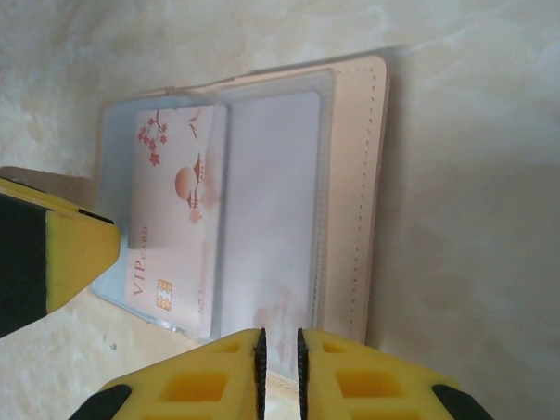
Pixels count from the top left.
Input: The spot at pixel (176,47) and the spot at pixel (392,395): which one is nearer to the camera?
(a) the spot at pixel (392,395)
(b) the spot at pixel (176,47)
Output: (a) the spot at pixel (392,395)
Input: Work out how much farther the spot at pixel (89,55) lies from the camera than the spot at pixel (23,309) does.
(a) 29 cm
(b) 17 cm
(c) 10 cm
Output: (c) 10 cm
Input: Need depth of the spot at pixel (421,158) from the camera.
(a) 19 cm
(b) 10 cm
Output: (b) 10 cm
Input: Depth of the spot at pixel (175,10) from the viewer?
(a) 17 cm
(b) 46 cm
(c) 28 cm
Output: (a) 17 cm
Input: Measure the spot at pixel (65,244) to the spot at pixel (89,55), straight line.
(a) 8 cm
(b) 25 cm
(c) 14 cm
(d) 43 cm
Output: (c) 14 cm
